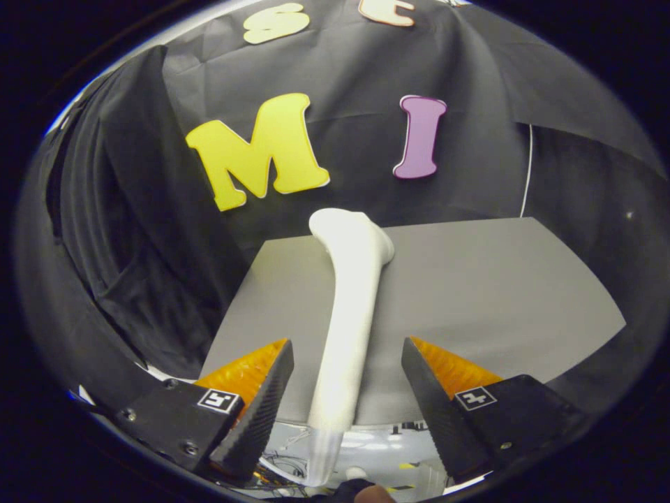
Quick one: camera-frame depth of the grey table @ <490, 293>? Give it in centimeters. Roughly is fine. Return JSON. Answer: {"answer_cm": 19}
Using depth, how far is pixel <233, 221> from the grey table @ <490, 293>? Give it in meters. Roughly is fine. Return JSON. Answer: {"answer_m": 0.67}
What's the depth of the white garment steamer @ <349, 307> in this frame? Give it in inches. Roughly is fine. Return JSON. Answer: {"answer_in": 6}
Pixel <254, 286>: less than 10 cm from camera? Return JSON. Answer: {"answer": false}
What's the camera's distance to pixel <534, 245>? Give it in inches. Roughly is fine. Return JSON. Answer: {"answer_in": 9}
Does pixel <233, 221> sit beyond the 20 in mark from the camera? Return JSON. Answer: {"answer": true}
